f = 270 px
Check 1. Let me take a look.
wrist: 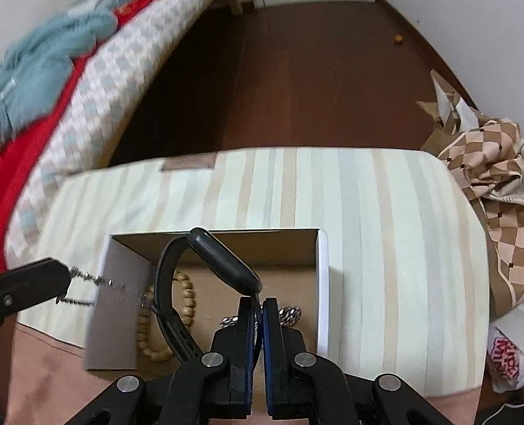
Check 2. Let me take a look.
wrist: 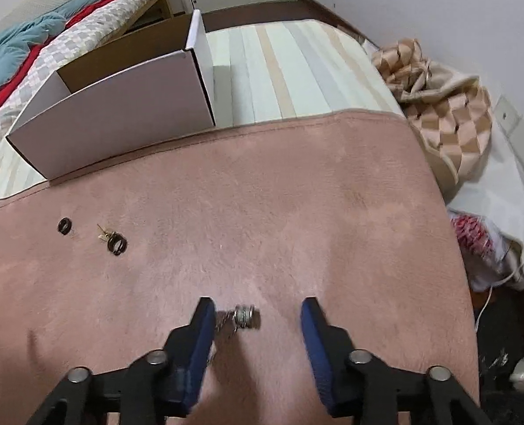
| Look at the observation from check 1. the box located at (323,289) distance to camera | 15.2 cm |
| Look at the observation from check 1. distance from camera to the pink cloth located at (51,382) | 21.0 cm |
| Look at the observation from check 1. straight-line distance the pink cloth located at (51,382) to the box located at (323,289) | 34.3 cm |
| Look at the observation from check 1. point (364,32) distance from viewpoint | 123.1 cm |
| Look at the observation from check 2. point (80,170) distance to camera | 20.3 cm |
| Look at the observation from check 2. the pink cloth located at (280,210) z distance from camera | 15.5 cm |
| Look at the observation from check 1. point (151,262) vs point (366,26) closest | point (151,262) |
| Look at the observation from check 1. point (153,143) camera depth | 104.6 cm |
